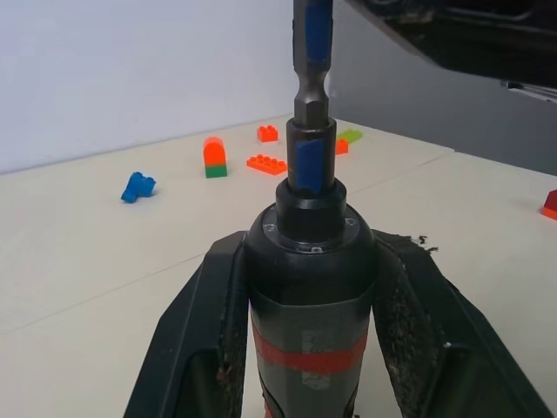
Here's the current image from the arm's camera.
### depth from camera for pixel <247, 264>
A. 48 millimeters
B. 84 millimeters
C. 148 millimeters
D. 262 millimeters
B. 84 millimeters

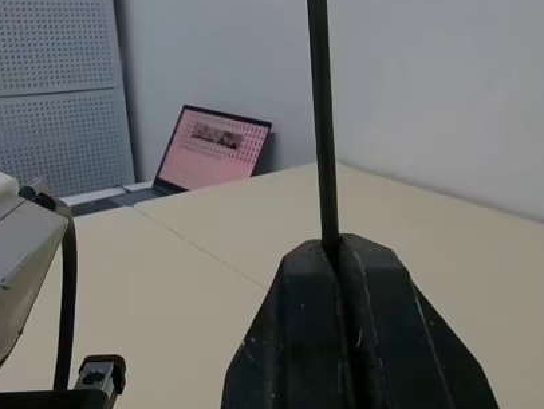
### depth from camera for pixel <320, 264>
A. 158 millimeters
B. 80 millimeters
B. 80 millimeters

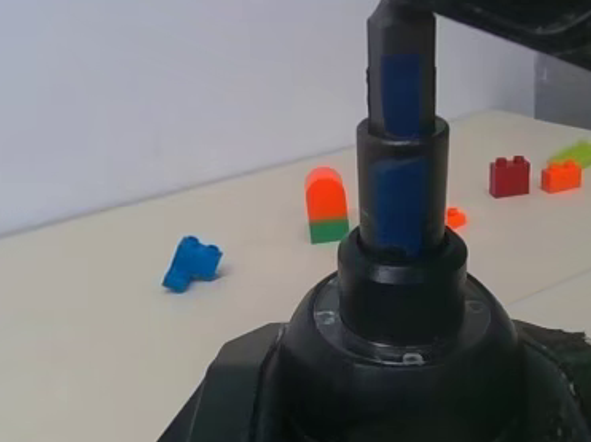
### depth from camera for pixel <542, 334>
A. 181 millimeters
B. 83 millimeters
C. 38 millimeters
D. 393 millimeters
B. 83 millimeters

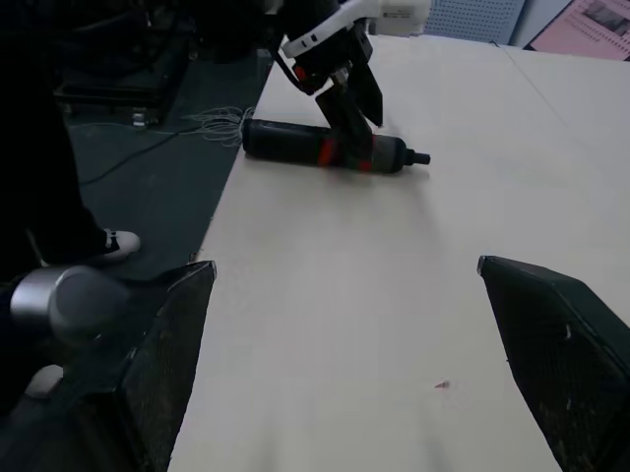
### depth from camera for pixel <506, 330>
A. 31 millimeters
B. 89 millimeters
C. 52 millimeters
B. 89 millimeters

